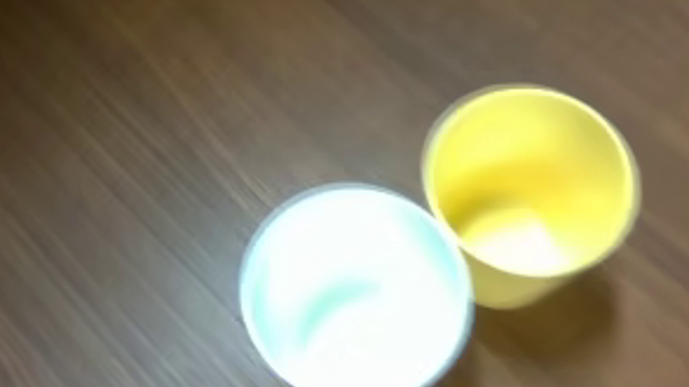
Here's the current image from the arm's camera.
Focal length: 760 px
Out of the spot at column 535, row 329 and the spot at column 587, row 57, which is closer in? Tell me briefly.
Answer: The spot at column 535, row 329.
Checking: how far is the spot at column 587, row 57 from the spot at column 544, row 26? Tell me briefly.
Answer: Around 28 millimeters, point to point.
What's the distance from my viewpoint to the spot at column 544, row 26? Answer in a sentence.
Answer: It's about 406 millimeters away.
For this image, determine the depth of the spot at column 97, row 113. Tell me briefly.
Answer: About 393 millimeters from the camera.
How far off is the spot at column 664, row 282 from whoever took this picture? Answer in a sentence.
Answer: It's about 345 millimeters away.
